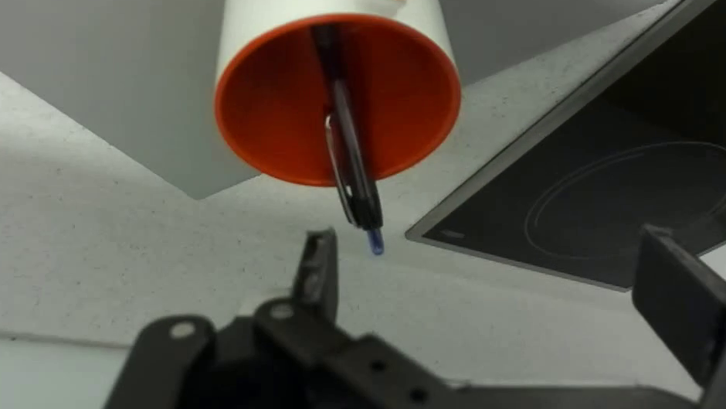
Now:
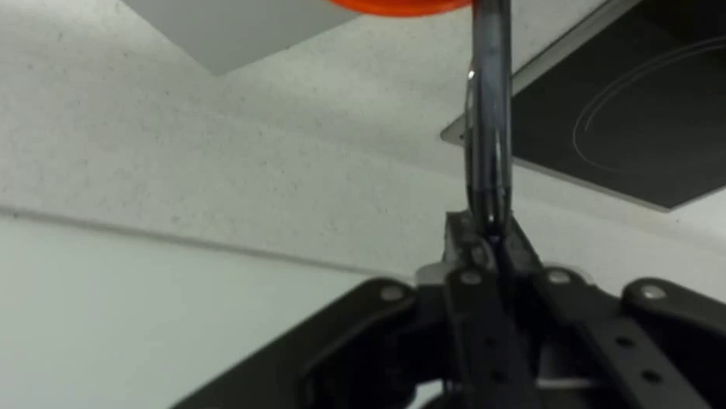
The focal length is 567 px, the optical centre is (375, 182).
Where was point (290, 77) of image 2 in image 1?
[264, 194]
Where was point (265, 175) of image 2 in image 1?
[244, 281]
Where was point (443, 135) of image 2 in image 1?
[407, 235]
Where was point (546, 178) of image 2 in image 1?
[509, 267]
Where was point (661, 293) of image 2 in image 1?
on the gripper
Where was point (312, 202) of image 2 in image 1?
hidden
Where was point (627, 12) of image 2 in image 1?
[555, 132]
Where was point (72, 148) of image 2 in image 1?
[67, 270]
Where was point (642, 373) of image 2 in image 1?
on the gripper
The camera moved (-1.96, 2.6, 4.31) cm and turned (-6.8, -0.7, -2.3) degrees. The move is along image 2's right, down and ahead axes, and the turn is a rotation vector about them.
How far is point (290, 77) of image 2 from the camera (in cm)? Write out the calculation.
In image 1: (264, 194)
Lens distortion: small
Corrected for the turn = (264, 194) rotated by (6.8, 0.7, 2.3) degrees = (272, 122)
Disparity in y = 122 - 77 = 45 px
Pixels from centre = 122 - 182 = -60 px
Depth = (focal length * move down - pixels from centre * move ahead) / disparity = (567 * 2.6 - (-60) * 4.31) / 45 = (1474.2 - (-258.6)) / 45 = 1732.8 / 45 = 38.5 cm
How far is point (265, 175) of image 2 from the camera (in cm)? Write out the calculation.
In image 1: (244, 281)
Lens distortion: small
Corrected for the turn = (244, 281) rotated by (6.8, 0.7, 2.3) degrees = (250, 208)
Disparity in y = 208 - 175 = 33 px
Pixels from centre = 208 - 182 = 26 px
Depth = (focal length * move down - pixels from centre * move ahead) / disparity = (567 * 2.6 - 26 * 4.31) / 33 = (1474.2 - 112.06) / 33 = 1362.14 / 33 = 41.3 cm
